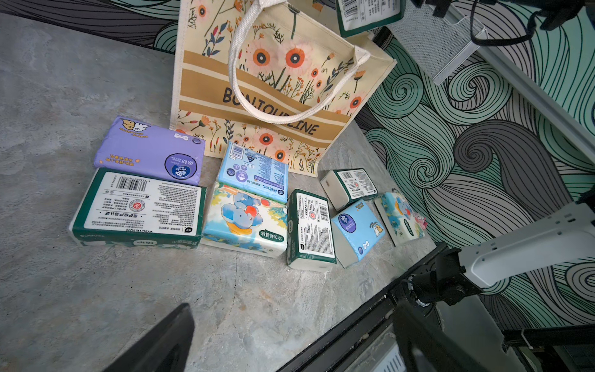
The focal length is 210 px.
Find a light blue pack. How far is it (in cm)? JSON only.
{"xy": [251, 172], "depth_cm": 39.8}
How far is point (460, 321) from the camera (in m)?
0.568
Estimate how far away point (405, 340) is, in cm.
8.4
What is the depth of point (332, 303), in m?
0.410
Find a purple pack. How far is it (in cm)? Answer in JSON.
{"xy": [143, 149], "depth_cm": 31.9}
